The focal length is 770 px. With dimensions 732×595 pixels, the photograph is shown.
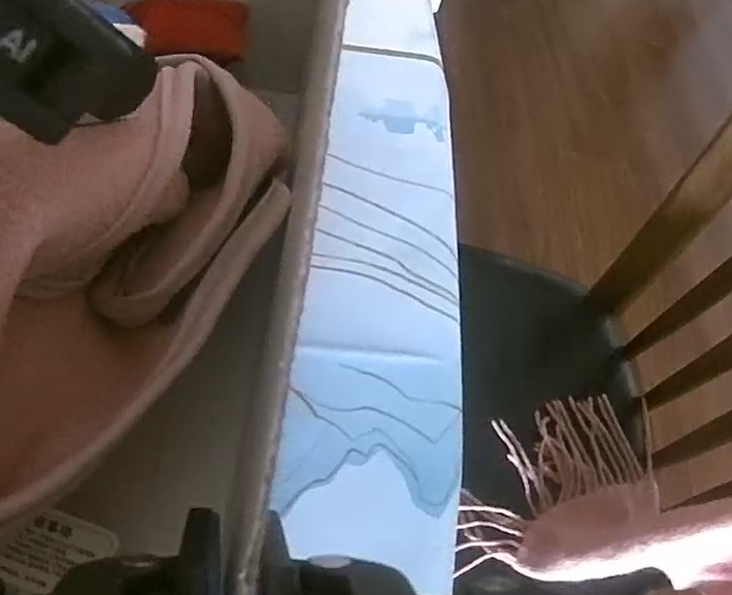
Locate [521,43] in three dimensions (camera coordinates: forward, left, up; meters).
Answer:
(1.530, -0.337, 0.529)

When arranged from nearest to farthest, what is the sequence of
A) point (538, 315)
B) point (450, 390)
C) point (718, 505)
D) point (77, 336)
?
1. point (77, 336)
2. point (450, 390)
3. point (718, 505)
4. point (538, 315)

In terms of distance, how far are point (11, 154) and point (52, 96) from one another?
0.03 meters

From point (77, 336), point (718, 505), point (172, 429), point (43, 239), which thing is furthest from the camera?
point (718, 505)

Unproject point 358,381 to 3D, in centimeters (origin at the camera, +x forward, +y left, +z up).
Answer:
(25.5, 0.2, -2.8)

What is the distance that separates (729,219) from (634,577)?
1.12 meters

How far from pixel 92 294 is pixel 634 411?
1.800 feet

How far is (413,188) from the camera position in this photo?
300 mm

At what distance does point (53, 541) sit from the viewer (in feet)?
0.62

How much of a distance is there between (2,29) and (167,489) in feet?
0.47

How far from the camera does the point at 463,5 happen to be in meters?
1.56

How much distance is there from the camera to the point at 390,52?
1.107ft

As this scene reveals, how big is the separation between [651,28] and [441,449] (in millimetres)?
1743

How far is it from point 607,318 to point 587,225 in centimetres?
66.6

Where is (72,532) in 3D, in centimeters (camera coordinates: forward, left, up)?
(19.5, 8.0, -6.5)

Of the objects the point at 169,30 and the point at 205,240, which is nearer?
the point at 205,240

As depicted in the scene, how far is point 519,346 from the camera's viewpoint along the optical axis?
24.98 inches

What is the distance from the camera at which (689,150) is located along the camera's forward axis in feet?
4.89

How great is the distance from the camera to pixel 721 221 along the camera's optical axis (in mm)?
1412

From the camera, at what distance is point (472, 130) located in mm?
1366

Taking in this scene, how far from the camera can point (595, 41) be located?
1598 millimetres

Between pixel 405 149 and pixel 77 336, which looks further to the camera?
pixel 405 149

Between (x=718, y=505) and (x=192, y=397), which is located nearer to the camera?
(x=192, y=397)
